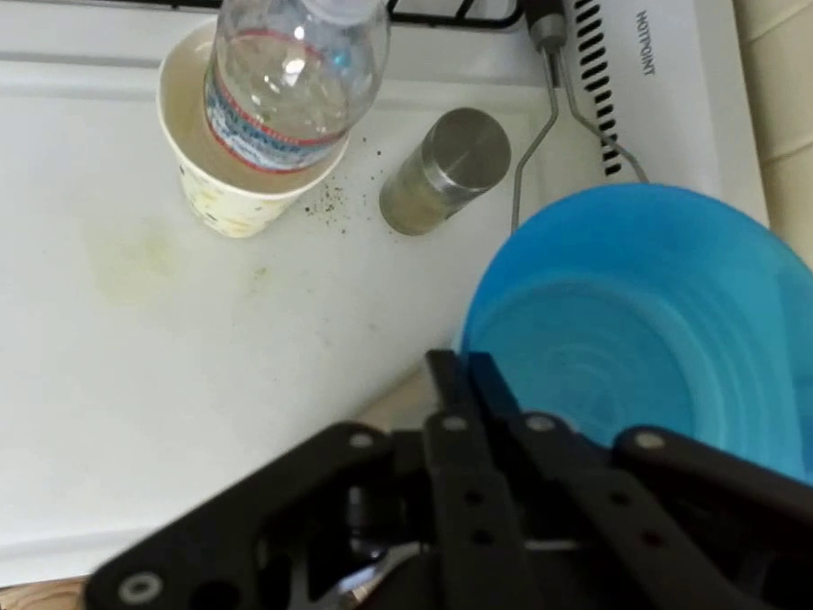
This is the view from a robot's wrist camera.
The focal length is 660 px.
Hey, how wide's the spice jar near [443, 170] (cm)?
3.9 cm
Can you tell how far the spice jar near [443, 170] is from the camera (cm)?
33.3 cm
